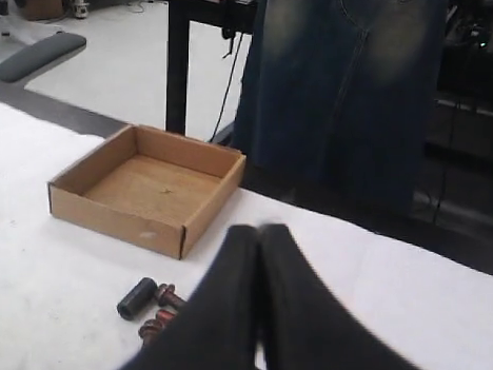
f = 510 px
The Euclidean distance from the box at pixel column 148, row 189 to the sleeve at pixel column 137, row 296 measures 174 mm.
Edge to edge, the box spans 161 mm.
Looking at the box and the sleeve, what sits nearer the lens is the sleeve.
